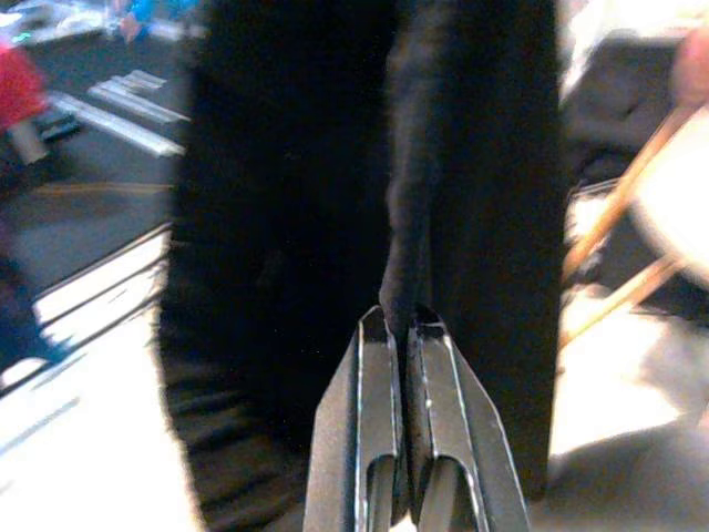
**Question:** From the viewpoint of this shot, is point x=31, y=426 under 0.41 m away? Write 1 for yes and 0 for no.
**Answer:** 0

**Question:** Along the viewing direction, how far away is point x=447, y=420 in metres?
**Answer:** 0.07

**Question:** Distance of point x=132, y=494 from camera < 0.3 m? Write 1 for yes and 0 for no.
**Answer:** 0

